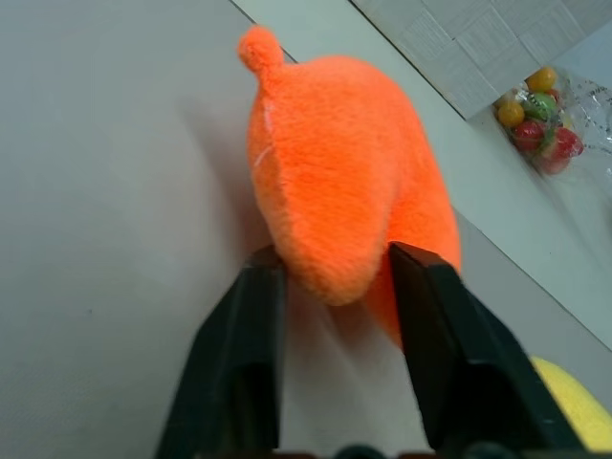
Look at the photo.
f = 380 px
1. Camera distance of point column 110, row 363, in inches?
Roughly 3.4in.
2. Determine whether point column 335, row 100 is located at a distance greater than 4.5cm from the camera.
Yep.
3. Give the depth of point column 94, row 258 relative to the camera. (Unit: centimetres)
The depth is 9.4cm.
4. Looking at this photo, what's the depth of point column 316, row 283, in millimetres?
Around 86mm.
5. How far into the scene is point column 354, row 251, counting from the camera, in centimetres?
Approximately 8.7cm.
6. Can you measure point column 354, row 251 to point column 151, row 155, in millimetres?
The distance is about 70mm.
